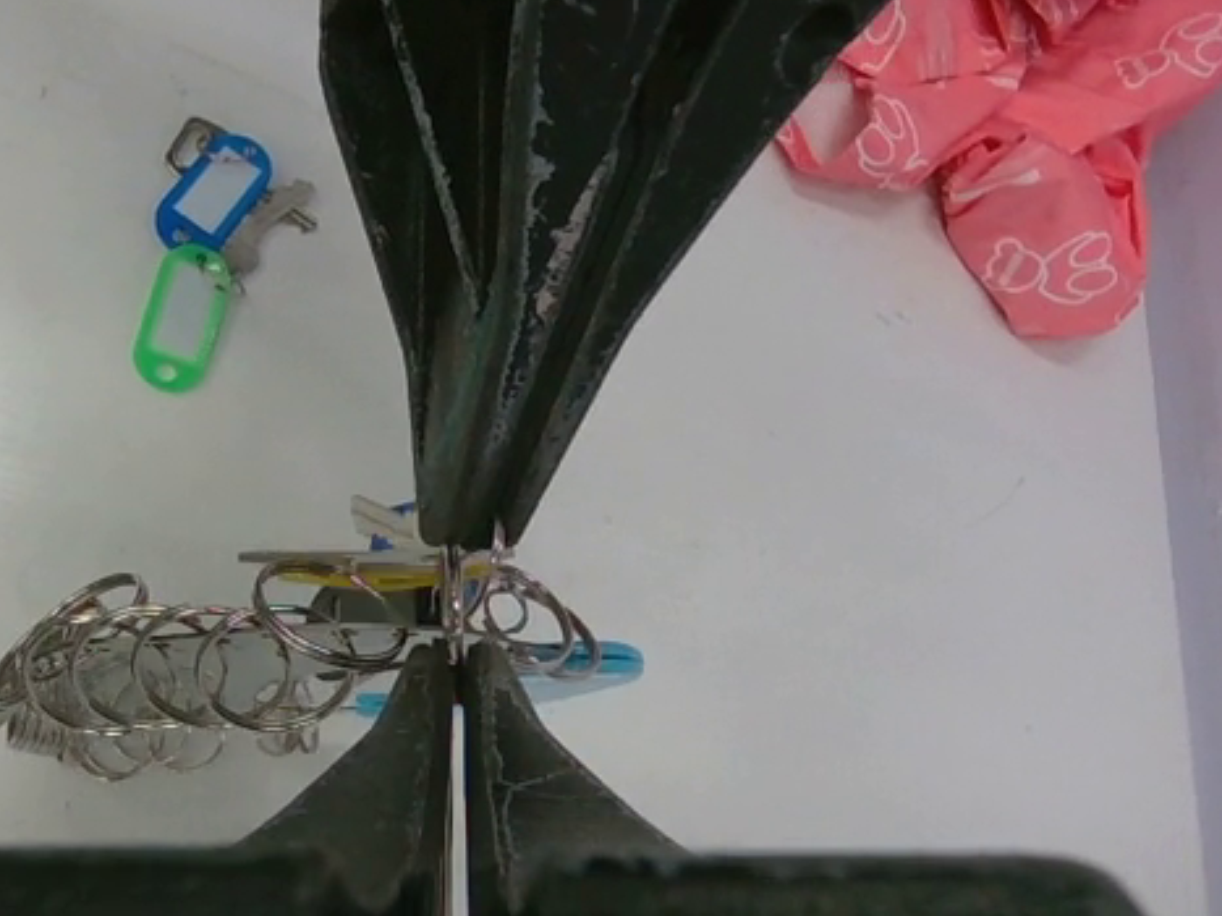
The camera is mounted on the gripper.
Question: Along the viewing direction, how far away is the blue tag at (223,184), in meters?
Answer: Roughly 0.326 m.

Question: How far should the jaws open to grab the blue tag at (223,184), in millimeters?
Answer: Roughly 22 mm.

